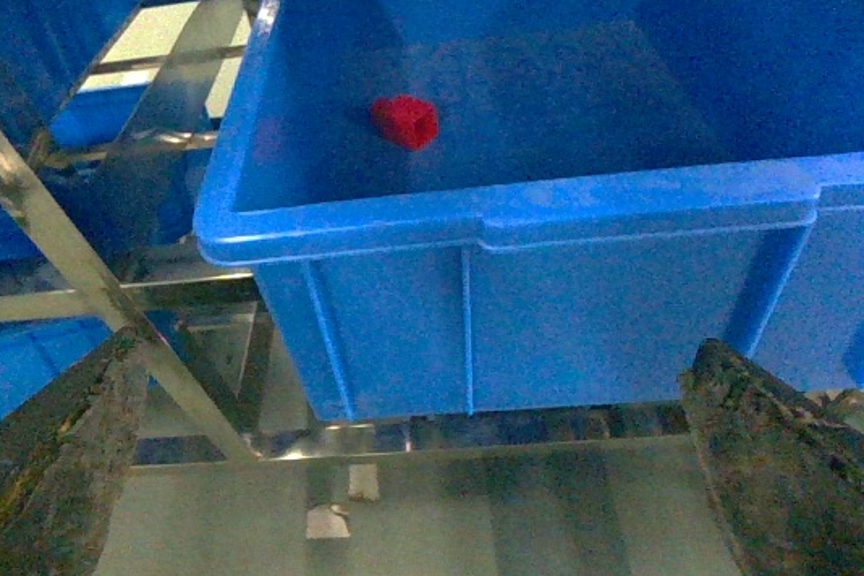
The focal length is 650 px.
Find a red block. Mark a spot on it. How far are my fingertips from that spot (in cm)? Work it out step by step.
Where the fingertips would meet: at (415, 350), depth ~ 10.1 cm
Red block: at (405, 118), depth ~ 55.6 cm
Forward = object depth - fingertip depth = 55.6 - 10.1 = 45.5 cm
Right of the fingertips ~ 3.2 cm
Down from the fingertips ~ -9.7 cm
Distance = sqrt(forward**2 + right**2 + down**2) = sqrt(45.5**2 + 3.2**2 + (-9.7)**2) = 46.6 cm
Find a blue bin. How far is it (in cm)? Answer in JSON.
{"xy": [639, 65], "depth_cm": 62.6}
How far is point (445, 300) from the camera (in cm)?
28.3
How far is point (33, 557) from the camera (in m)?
0.07
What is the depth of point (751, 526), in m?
0.09
